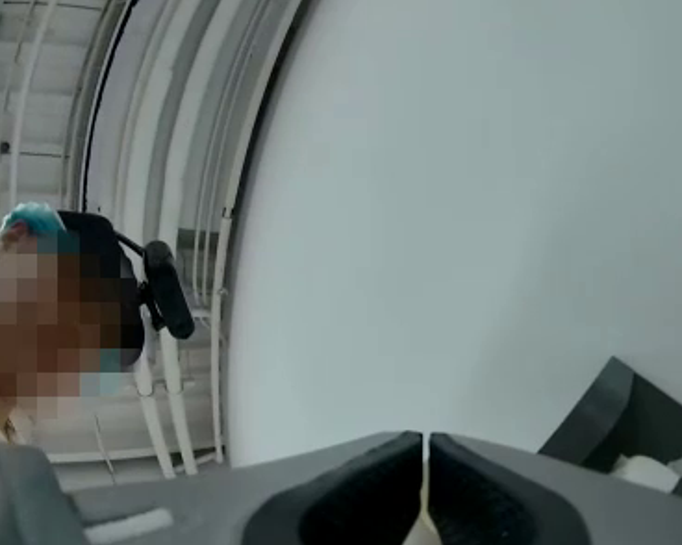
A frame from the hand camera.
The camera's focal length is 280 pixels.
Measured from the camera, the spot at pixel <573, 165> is 18.0 centimetres away.
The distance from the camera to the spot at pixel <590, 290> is 16.1 centimetres.
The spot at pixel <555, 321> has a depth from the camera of 18.5 centimetres.
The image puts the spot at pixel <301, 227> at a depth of 73.3 centimetres.
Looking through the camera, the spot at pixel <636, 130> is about 13.0 centimetres away.
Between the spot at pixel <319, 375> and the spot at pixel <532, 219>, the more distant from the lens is the spot at pixel <319, 375>.
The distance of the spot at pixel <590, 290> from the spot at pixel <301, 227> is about 65.6 centimetres.
